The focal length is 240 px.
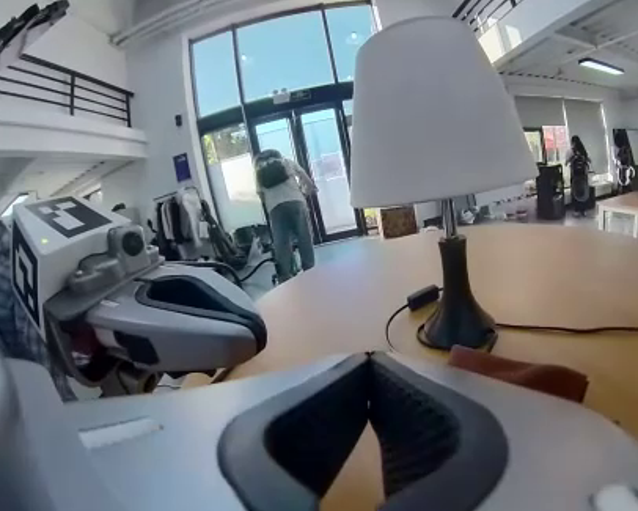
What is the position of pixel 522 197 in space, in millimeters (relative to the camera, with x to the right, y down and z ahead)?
(3639, -1036, 3215)

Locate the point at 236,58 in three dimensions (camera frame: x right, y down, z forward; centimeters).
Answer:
(-166.4, -345.2, 351.9)

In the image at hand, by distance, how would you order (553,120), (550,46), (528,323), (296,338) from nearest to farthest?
(528,323) → (296,338) → (550,46) → (553,120)

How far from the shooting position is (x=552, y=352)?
175 millimetres

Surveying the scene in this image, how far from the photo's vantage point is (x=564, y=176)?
283.5 cm

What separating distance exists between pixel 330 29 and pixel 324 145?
217.4cm

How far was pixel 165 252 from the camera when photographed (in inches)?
155.86

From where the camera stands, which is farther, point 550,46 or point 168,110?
point 168,110

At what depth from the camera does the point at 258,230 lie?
14.070 ft

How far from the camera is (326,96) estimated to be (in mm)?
3546

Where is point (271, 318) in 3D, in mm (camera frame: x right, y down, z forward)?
(-102, 131, 503)

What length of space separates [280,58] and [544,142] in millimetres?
5253

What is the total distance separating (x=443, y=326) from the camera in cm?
25.8

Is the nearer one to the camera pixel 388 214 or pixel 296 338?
pixel 296 338

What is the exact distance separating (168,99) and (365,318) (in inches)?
202.59

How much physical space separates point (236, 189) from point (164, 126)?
5.906ft

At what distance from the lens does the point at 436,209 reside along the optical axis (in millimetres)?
3477

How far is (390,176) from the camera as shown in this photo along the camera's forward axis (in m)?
0.157

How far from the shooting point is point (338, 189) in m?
4.009

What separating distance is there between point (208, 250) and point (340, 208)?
2379 millimetres

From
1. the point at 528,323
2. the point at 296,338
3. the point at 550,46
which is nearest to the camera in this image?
the point at 528,323

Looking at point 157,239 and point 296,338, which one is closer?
point 296,338

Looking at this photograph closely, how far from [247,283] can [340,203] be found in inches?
79.19
